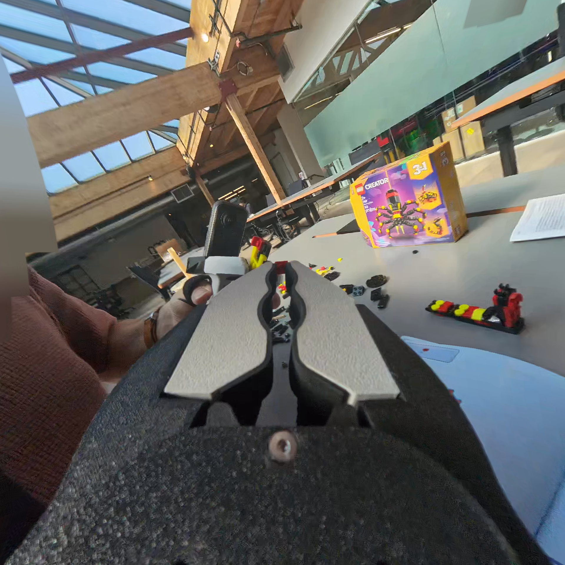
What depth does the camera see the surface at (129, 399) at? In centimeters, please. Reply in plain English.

The camera is separated from the surface at (129, 399) by 6.1 centimeters.

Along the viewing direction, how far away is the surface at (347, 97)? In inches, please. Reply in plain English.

Measured from the camera, the surface at (347, 97) is 163.3 inches away.

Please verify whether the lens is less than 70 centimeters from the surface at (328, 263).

yes

